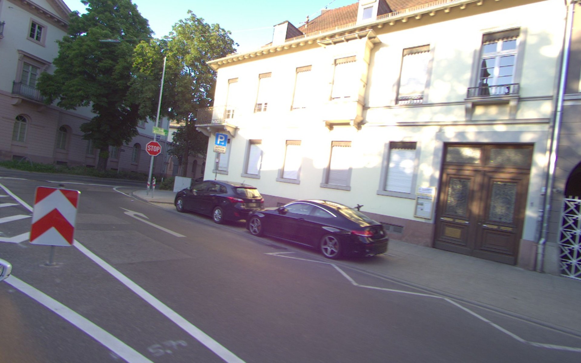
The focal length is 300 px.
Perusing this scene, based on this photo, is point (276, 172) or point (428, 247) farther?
point (276, 172)

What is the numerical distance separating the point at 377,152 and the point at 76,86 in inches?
949

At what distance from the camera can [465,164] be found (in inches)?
405

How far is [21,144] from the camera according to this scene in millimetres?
26211

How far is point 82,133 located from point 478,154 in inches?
1420

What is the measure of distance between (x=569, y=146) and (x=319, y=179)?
27.7 feet

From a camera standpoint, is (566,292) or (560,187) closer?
(566,292)

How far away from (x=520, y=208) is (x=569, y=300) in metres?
3.66

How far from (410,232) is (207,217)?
7937 mm

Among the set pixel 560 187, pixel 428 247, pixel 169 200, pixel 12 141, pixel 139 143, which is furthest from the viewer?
pixel 139 143

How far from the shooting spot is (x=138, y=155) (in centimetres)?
3953

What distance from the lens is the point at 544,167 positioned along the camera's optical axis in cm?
881

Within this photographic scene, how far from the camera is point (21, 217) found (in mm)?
6683

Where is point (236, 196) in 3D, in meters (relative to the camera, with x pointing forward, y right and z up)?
(10.51, -1.94, -0.24)

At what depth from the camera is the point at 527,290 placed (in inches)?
262

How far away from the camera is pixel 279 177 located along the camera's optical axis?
1515 centimetres

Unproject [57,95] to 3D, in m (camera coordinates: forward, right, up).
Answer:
(23.91, -18.80, 7.23)

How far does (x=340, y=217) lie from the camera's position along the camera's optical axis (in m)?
7.78

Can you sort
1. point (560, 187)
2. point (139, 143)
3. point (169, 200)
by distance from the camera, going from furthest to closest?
point (139, 143) → point (169, 200) → point (560, 187)

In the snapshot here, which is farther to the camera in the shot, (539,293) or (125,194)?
(125,194)

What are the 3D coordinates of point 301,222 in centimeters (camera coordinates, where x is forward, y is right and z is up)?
(827, 26, -88)

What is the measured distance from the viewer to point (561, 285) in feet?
24.5

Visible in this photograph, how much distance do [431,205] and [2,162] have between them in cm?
2913
